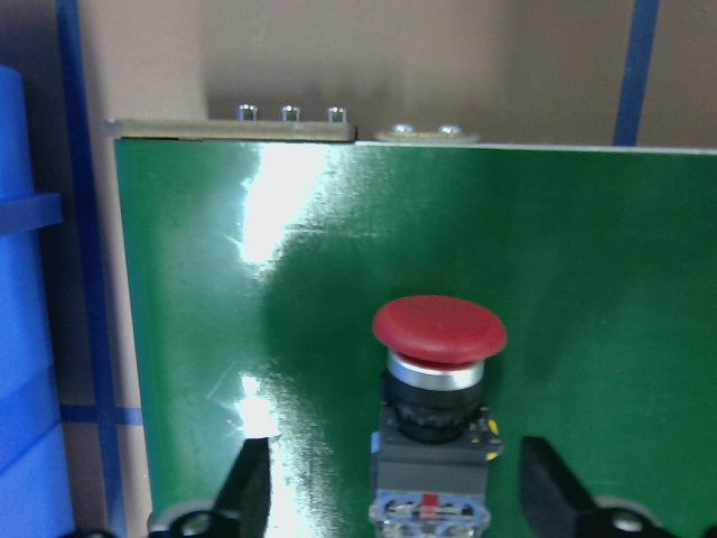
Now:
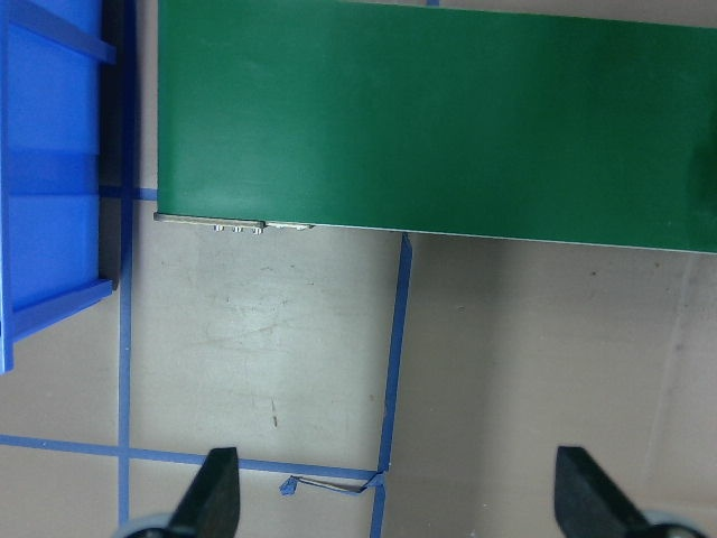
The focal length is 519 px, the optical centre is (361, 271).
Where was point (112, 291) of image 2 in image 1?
out of view
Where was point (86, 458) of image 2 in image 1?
out of view
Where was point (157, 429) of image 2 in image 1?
out of view
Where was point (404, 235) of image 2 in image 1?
hidden
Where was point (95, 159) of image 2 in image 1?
[47, 376]
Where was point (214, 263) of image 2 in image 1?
hidden
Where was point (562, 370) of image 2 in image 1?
out of view
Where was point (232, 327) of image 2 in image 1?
out of view
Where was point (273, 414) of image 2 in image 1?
out of view
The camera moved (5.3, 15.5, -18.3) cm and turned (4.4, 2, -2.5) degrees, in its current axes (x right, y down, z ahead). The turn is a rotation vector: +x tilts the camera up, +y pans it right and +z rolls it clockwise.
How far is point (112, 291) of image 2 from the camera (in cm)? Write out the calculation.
In image 1: out of view, so can't triangulate
Estimated depth ~ 45.5 cm
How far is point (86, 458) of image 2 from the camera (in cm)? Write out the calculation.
In image 1: out of view, so can't triangulate
Estimated depth ~ 48.3 cm
